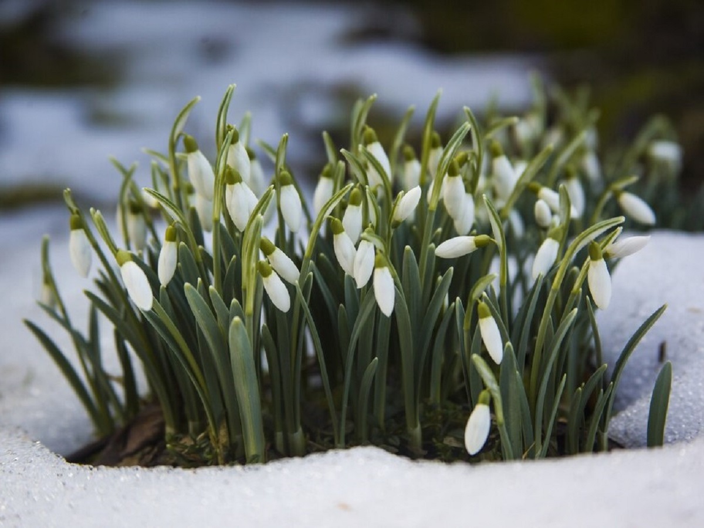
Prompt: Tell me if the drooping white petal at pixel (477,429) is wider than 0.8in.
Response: No

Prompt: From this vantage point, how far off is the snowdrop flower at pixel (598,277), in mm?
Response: 429

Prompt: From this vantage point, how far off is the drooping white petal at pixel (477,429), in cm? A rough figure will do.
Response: 41

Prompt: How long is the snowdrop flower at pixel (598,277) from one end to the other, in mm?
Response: 24

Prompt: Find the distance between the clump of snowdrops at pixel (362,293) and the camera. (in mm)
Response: 450

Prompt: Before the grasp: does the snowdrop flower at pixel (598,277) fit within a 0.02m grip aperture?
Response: Yes

